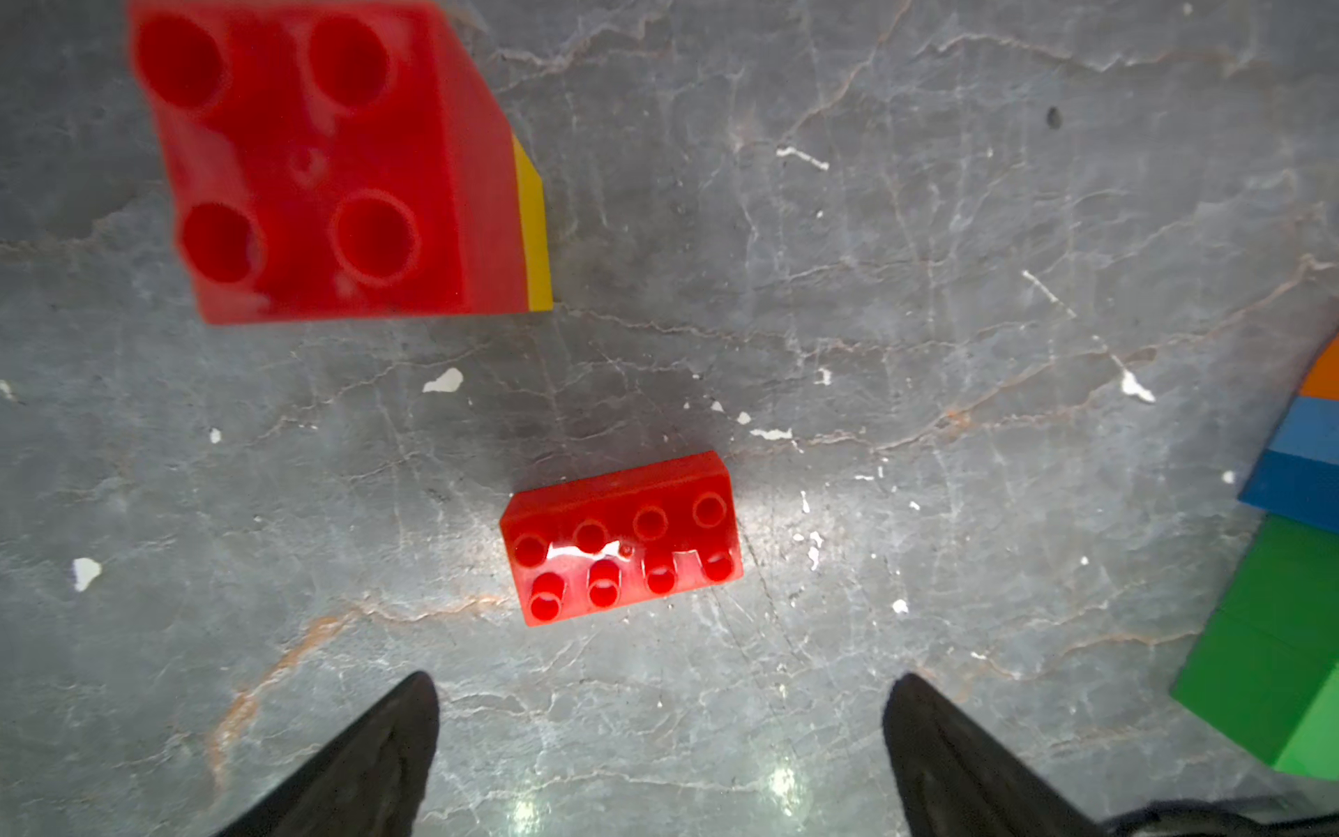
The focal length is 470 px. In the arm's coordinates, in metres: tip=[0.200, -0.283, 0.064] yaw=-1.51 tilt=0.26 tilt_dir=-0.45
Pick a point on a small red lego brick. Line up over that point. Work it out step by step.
Small red lego brick: pixel (622, 537)
Spot straight below the gripper: (648, 586)
Offset right in the picture ≈ -0.006 m
Offset up in the picture ≈ 0.012 m
Picture right, in the arm's axes = (cos(yaw), sin(yaw)) = (cos(-1.51), sin(-1.51)) = (0.061, -0.998)
Picture up, in the arm's axes = (-sin(yaw), cos(yaw)) = (0.998, 0.061)
Move = offset right × picture right + offset up × picture up = -0.006 × (0.061, -0.998) + 0.012 × (0.998, 0.061) = (0.012, 0.007) m
New position = tip + move = (0.200, -0.283) + (0.012, 0.007) = (0.212, -0.276) m
Distance to move = √(0.012² + 0.007²) = 0.014 m
Lined up already (within 0.02 m)? 0.014 < 0.02, so yes
